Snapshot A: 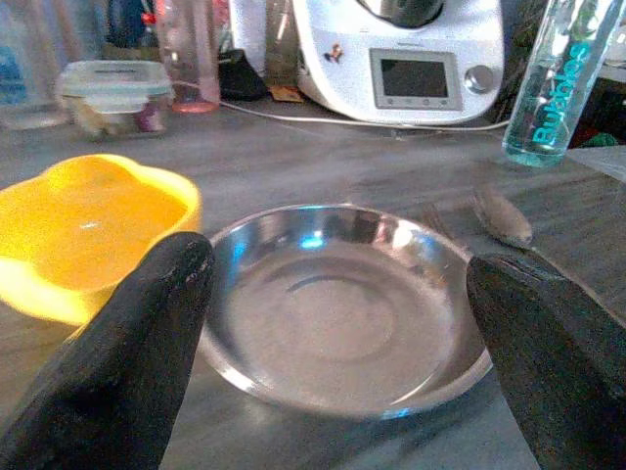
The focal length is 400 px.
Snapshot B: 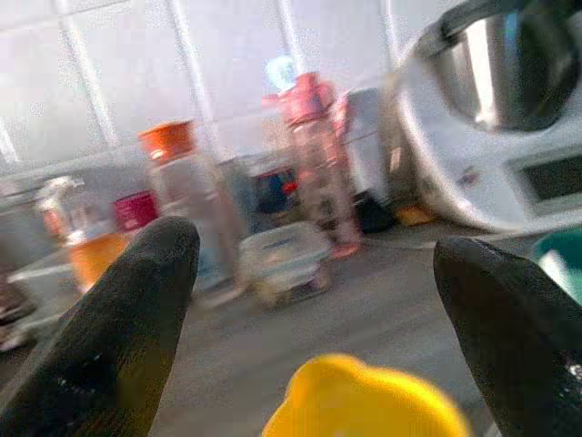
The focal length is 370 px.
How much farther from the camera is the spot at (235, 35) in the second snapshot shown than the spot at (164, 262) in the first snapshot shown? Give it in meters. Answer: 0.568
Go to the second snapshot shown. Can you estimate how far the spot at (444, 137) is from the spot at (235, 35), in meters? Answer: 0.400
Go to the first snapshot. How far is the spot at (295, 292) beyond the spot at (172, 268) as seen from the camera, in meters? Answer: 0.156
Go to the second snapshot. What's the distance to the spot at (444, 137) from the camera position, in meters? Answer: 0.522
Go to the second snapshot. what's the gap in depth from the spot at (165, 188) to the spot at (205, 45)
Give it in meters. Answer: 0.161
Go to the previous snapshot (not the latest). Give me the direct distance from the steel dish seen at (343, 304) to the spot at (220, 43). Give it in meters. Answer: 0.530
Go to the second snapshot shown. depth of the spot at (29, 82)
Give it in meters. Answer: 0.628
